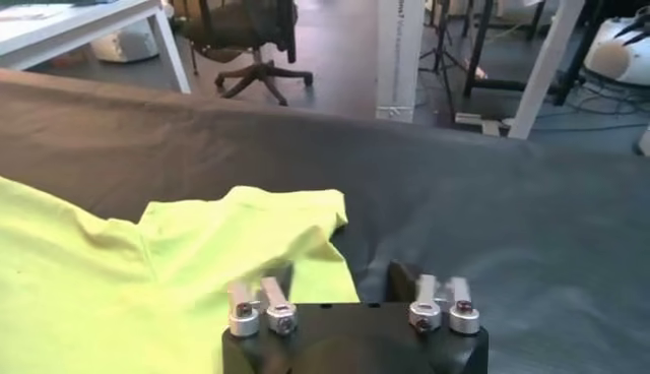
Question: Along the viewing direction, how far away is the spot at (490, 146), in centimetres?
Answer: 32.1 cm

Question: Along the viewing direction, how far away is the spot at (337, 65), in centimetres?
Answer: 236.0 cm

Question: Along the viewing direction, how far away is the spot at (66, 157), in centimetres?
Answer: 34.2 cm

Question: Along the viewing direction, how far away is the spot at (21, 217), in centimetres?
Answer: 27.7 cm

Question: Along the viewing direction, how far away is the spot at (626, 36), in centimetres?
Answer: 187.9 cm

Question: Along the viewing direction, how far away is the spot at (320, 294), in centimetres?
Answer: 23.3 cm

